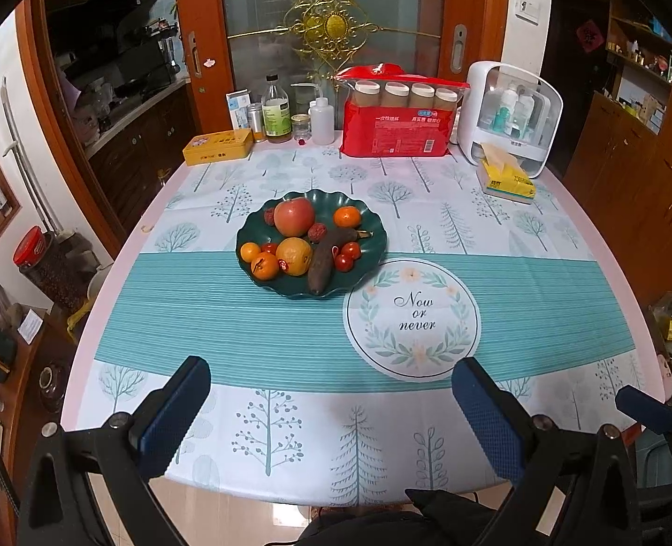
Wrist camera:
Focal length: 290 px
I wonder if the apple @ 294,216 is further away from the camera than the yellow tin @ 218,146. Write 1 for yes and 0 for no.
0
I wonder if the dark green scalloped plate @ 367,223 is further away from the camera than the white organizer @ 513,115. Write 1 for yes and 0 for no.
0
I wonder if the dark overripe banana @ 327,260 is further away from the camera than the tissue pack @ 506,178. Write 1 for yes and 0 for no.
0
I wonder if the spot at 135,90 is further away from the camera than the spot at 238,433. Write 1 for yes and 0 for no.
1
